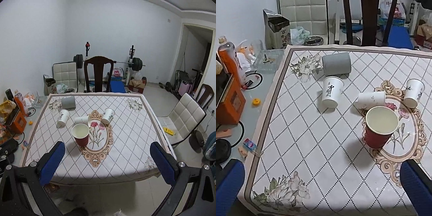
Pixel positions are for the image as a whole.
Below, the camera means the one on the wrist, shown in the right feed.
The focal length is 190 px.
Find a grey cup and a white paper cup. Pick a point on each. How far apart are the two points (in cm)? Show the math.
Grey cup: pixel (337, 65), depth ≈ 70.5 cm
White paper cup: pixel (371, 100), depth ≈ 58.7 cm
Gap in the image plane ≈ 16.9 cm
Depth gap = 70.5 - 58.7 = 11.8 cm
Total distance = sqrt(gap in the image plane^2 + depth gap^2) = sqrt(16.9^2 + 11.8^2) = 20.6 cm
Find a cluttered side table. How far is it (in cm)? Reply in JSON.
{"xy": [266, 92], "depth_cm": 72.1}
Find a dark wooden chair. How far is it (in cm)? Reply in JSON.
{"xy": [370, 13], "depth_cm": 129.6}
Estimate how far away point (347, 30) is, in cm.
140.5
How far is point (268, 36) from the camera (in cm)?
128.0
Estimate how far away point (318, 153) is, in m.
0.542
